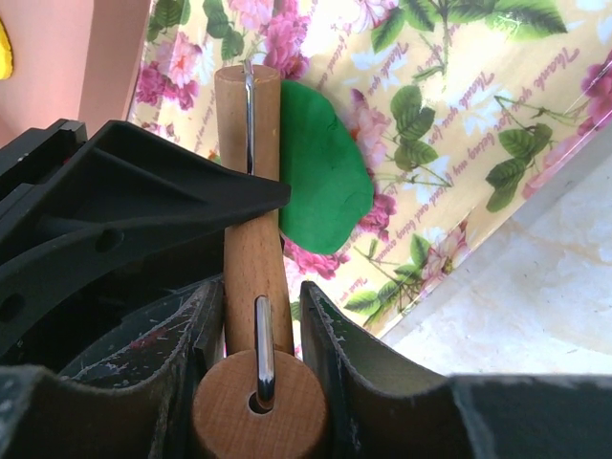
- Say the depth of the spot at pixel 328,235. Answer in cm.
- 22.7 centimetres
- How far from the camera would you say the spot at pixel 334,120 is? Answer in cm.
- 19.7 centimetres
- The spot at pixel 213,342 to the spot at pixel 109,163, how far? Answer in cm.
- 9.1 centimetres
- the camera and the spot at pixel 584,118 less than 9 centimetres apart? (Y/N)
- N
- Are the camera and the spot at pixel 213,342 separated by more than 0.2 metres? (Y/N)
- N
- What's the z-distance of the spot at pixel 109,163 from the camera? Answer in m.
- 0.145 metres
